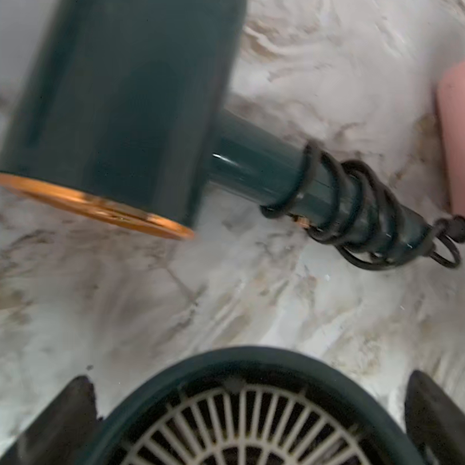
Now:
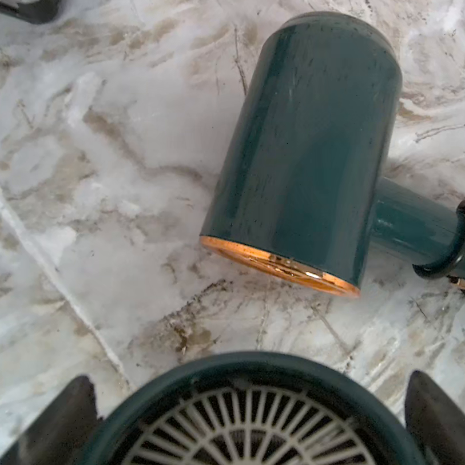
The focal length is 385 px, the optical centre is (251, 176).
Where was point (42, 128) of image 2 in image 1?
out of view
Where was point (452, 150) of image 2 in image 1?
[304, 91]
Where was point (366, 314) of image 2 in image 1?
[212, 259]
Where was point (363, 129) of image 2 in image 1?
[203, 50]
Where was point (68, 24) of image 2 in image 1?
out of view
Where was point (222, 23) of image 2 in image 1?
out of view
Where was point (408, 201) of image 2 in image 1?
[253, 137]
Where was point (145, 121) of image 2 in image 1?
out of view
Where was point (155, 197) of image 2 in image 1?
out of view
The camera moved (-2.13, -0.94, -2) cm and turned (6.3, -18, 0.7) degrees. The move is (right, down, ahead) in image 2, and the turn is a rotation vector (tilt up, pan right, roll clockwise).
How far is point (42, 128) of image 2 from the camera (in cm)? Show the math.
In image 1: out of view, so can't triangulate
Depth by eye ≈ 20.2 cm
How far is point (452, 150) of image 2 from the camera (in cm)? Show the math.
In image 1: (304, 91)
Lens distortion: small, but non-square pixels can throw off triangulation
Depth by eye ≈ 25.4 cm
